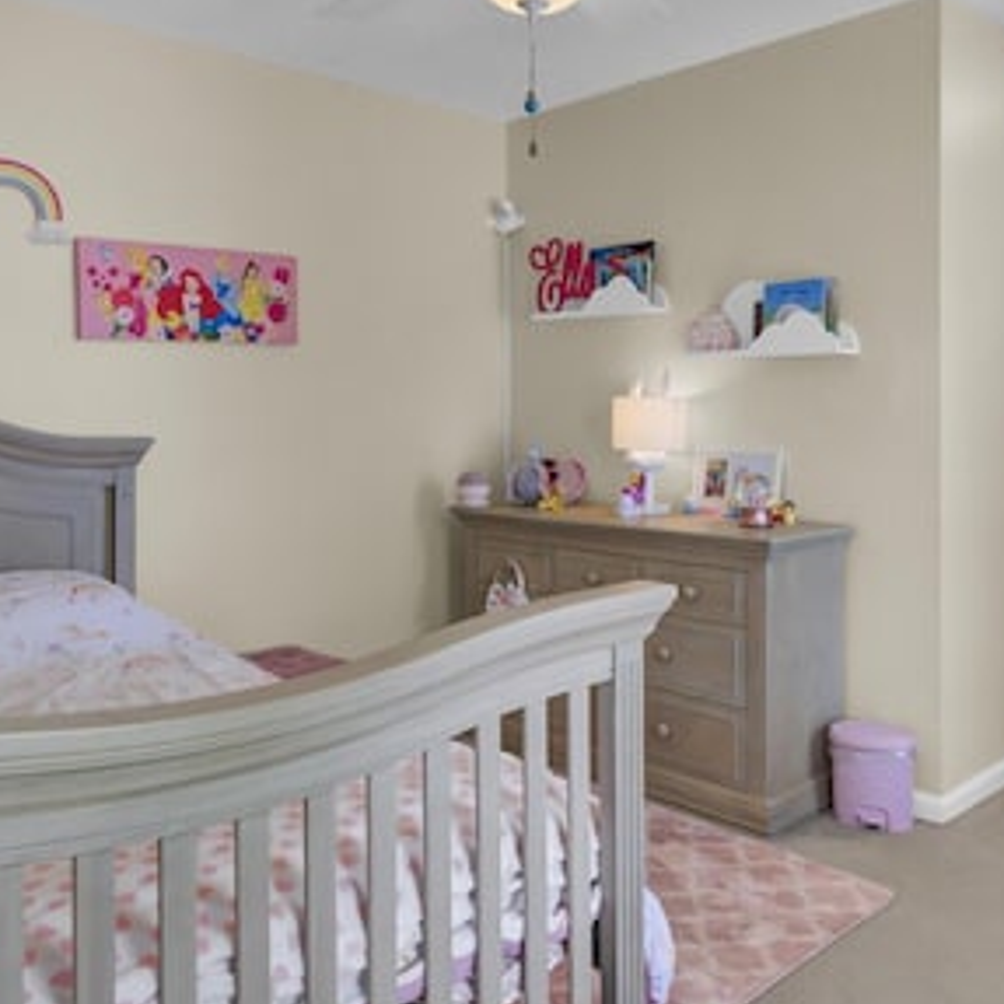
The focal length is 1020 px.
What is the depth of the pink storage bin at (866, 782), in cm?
295.3
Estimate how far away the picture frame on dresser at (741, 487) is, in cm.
341.6
